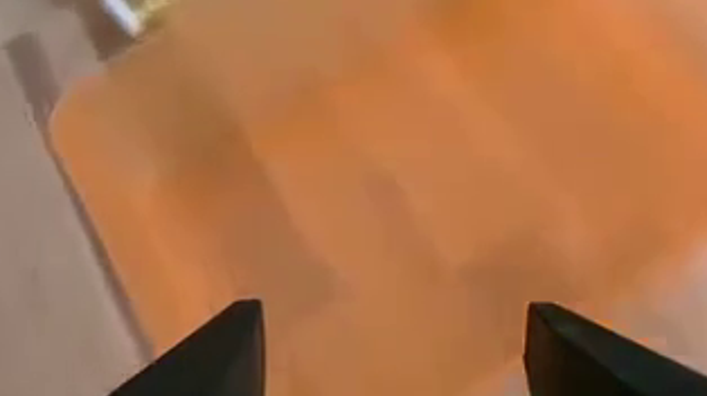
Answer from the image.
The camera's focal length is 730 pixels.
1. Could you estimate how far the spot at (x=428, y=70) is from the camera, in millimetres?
331 millimetres
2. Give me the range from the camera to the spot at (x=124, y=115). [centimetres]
32.0 centimetres
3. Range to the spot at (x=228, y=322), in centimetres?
9.7 centimetres
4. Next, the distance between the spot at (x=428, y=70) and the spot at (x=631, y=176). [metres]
0.099 metres
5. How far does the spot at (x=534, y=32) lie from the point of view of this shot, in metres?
0.328 metres
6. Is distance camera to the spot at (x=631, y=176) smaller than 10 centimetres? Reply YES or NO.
NO
